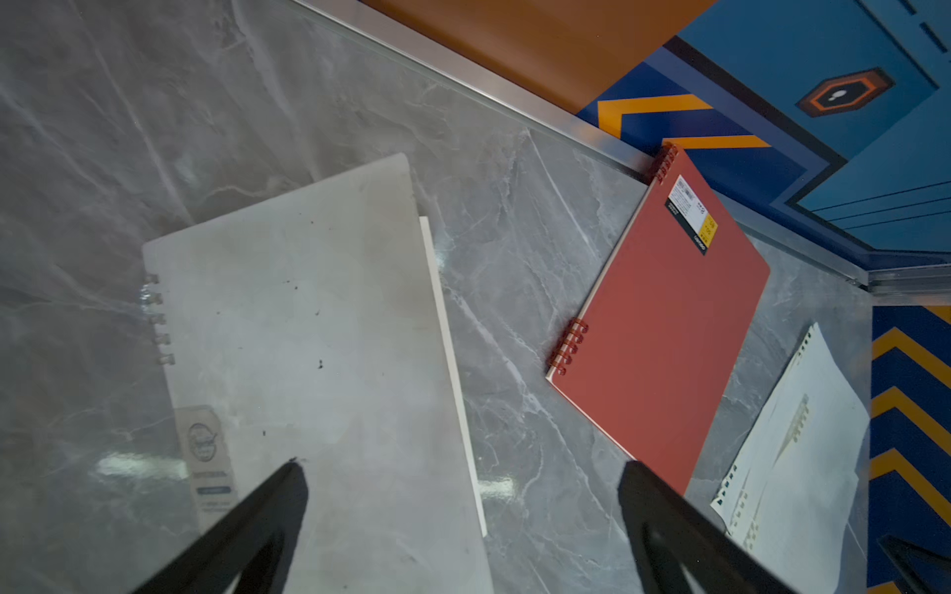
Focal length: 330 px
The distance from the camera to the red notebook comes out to 0.31 m.
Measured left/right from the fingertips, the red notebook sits 0.17 m to the right.
